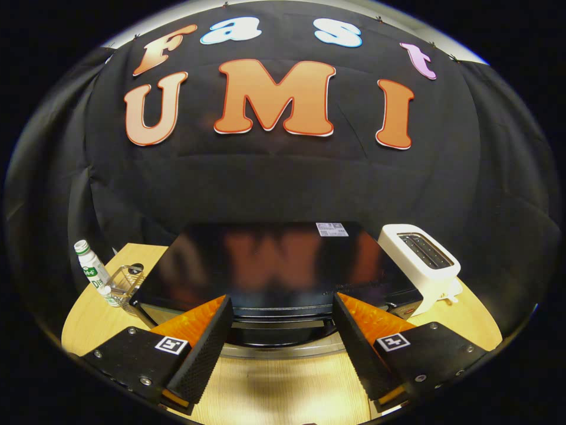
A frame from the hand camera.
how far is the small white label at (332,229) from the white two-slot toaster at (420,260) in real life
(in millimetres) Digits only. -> 177
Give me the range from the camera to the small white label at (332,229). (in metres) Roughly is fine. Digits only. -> 0.31
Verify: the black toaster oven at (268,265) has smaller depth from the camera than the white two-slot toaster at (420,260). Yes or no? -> yes
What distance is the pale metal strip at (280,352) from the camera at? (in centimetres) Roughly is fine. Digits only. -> 22
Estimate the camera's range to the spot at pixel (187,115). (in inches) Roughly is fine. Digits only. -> 18
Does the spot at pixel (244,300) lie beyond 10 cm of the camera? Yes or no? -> yes
